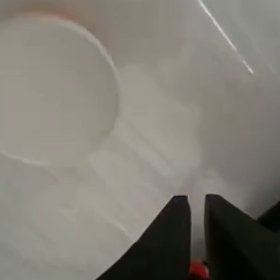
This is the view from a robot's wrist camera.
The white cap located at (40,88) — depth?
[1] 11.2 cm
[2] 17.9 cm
1
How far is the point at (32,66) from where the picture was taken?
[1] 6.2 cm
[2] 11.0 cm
2
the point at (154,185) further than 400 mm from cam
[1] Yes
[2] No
2
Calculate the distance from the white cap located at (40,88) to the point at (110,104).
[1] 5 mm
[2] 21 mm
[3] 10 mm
2
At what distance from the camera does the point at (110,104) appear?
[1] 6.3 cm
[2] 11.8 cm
2
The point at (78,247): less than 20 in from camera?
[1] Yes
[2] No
1
